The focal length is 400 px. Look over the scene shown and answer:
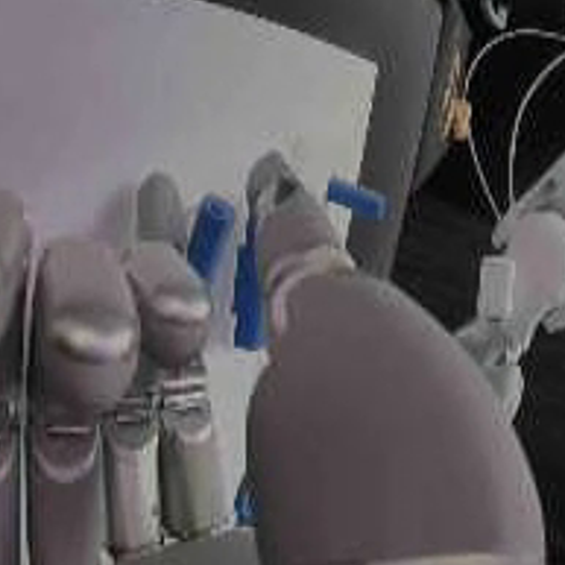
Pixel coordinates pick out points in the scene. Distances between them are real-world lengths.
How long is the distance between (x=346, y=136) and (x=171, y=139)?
0.666ft

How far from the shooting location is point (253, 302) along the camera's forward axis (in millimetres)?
189

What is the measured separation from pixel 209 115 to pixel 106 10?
64 mm

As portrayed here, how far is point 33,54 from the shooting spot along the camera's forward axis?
0.089 metres

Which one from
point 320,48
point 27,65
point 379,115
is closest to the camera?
point 27,65

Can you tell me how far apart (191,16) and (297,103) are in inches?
3.92

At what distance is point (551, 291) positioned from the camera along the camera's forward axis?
0.344 meters

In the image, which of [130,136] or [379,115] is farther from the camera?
[379,115]

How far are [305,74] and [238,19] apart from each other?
0.246ft

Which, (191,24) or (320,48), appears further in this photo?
(320,48)

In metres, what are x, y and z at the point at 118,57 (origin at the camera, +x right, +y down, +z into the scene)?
(-0.053, -0.062, 0.116)

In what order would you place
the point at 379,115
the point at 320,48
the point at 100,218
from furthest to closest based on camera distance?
the point at 379,115, the point at 320,48, the point at 100,218

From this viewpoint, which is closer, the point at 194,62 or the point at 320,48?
the point at 194,62

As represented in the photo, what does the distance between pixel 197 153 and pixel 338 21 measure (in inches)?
6.22

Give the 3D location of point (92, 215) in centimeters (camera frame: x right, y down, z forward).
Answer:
(-6.5, -1.9, 12.3)

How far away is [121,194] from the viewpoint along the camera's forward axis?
13.3 centimetres

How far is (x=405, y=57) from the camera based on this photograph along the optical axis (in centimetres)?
44.3

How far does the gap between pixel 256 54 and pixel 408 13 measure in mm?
318

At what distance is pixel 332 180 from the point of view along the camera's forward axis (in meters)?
0.302

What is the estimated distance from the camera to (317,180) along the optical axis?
0.286m

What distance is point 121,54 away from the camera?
0.116 metres

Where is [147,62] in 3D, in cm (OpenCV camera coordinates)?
(-4.7, -6.4, 12.7)

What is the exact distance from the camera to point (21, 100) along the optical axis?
90 millimetres
